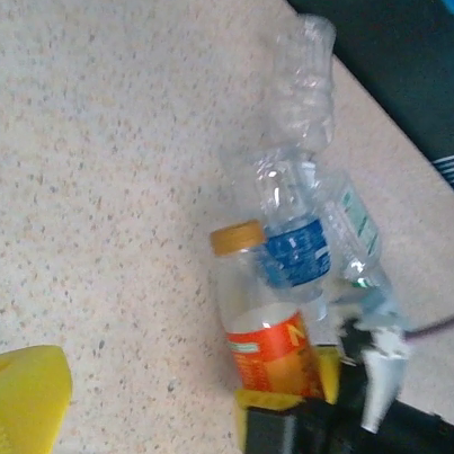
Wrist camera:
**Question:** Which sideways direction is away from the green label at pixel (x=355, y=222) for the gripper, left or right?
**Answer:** left

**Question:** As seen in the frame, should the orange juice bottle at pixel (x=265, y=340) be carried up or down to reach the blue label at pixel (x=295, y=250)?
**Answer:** up

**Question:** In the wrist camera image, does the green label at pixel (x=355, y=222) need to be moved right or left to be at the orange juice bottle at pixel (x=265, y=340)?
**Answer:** left

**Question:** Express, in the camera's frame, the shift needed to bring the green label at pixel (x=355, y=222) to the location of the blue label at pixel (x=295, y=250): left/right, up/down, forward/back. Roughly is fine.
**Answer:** left by 60 mm, then down by 21 mm, then back by 69 mm

